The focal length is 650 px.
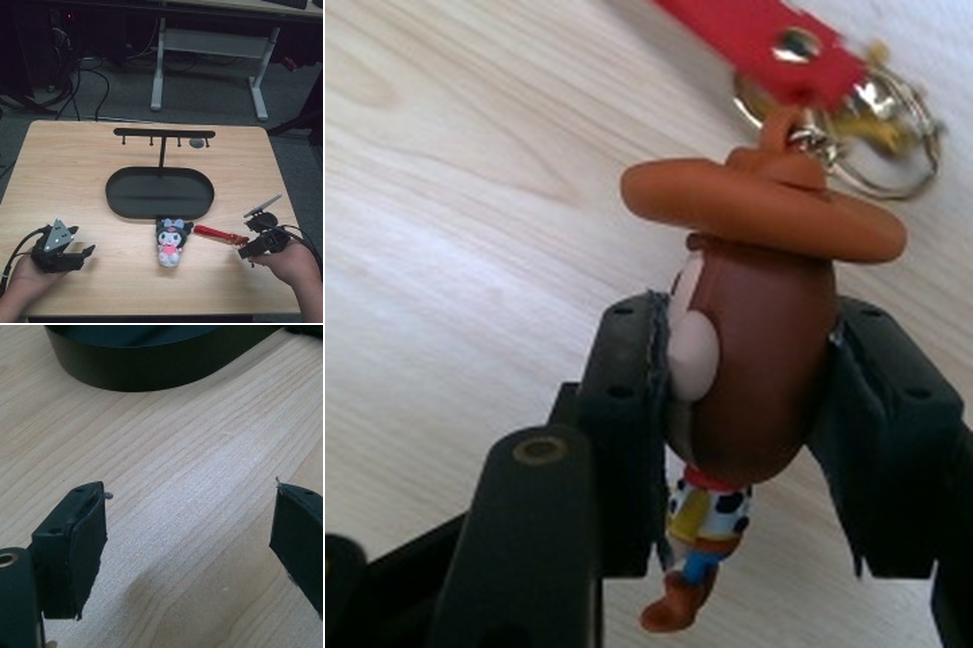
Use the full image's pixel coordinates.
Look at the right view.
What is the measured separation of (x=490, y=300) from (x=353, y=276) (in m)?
0.035

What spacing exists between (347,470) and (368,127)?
84 mm

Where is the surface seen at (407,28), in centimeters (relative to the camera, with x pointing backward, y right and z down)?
(-15.0, -5.5, -6.7)

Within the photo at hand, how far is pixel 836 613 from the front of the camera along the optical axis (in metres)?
0.147

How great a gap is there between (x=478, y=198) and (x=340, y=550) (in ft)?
0.337

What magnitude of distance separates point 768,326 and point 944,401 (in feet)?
0.083

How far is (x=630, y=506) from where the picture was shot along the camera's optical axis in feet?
0.258

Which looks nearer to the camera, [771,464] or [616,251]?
[771,464]

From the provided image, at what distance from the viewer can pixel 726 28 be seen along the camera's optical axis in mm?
128

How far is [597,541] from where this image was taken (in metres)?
0.065

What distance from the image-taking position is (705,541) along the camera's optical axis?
9.5cm

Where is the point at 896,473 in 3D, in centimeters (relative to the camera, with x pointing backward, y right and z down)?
(-7.3, 2.8, 1.7)

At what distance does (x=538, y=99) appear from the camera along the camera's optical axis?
0.480 ft

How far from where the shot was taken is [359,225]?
0.158m

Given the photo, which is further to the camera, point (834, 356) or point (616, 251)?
point (616, 251)

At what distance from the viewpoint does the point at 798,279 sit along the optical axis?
89 mm

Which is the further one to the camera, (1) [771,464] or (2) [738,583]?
(2) [738,583]
